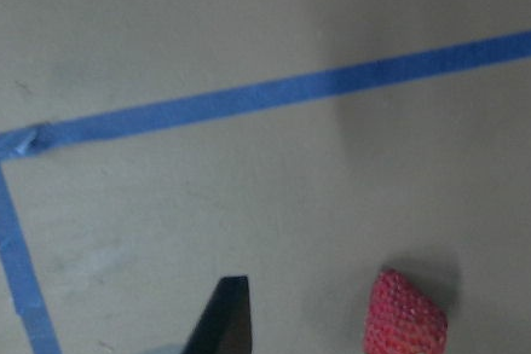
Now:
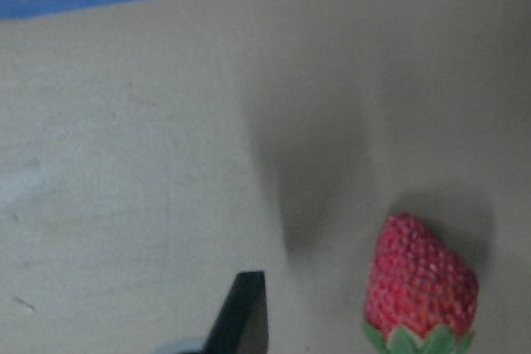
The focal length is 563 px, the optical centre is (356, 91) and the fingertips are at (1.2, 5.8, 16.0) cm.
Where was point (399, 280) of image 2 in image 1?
[388, 322]
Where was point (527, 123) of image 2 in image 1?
[483, 199]
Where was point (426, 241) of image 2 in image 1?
[407, 291]
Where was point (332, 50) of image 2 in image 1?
[334, 153]
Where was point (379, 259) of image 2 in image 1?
[373, 306]
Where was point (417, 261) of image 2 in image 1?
[401, 307]
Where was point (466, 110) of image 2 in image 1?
[436, 191]
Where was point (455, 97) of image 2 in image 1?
[427, 182]
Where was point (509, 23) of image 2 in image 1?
[464, 129]
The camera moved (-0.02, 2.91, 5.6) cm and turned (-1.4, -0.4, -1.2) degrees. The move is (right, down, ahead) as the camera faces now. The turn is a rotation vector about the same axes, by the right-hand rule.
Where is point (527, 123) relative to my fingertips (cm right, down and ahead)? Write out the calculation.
In image 1: (483, 199)
Lens distortion: small
With the camera's turn undone = (483, 199) rotated by (1.4, 0.4, 1.2) degrees = (484, 188)
Shift in y = 188 - 123 = 65 px
Pixels from centre = 188 - 91 = 97 px
Depth = (focal length * move down - pixels from centre * move ahead) / shift = (563 * 2.91 - 97 * 5.6) / 65 = (1638.33 - 543.2) / 65 = 1095.13 / 65 = 16.8 cm
Right of the camera = (x - centre x) * depth / focal length = (527 - 356) * 16.8 / 563 = 5.1 cm
Down from the camera = (y - centre y) * depth / focal length = (123 - 91) * 16.8 / 563 = 1.0 cm
From the fingertips = (right, down, depth) - fingertips = (5.1, 1.0, 16.8) - (1.2, 5.8, 16.0) = (3.9, -4.8, 0.8) cm
Between the fingers? no
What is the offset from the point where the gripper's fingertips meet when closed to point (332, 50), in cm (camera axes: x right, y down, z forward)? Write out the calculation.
In image 1: (334, 153)
Lens distortion: small
With the camera's turn undone = (334, 153) rotated by (1.4, 0.4, 1.2) degrees = (337, 139)
Shift in y = 139 - 50 = 89 px
Pixels from centre = 139 - 91 = 48 px
Depth = (focal length * move down - pixels from centre * move ahead) / shift = (563 * 2.91 - 48 * 5.6) / 89 = (1638.33 - 268.8) / 89 = 1369.53 / 89 = 15.4 cm
Right of the camera = (x - centre x) * depth / focal length = (332 - 356) * 15.4 / 563 = -0.7 cm
Down from the camera = (y - centre y) * depth / focal length = (50 - 91) * 15.4 / 563 = -1.1 cm
From the fingertips = (right, down, depth) - fingertips = (-0.7, -1.1, 15.4) - (1.2, 5.8, 16.0) = (-1.9, -6.9, -0.6) cm
Between the fingers? no
